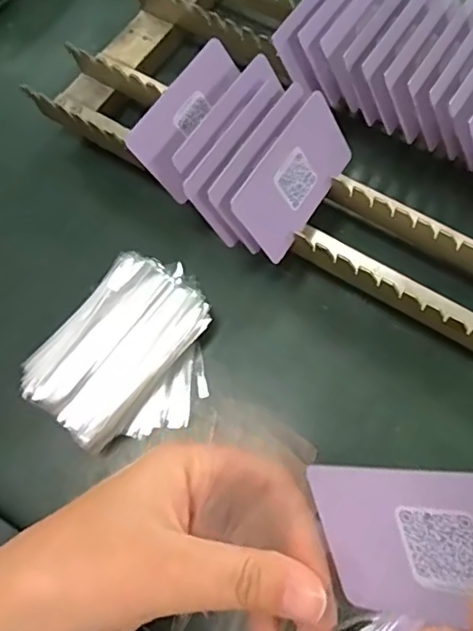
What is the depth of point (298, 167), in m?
0.315
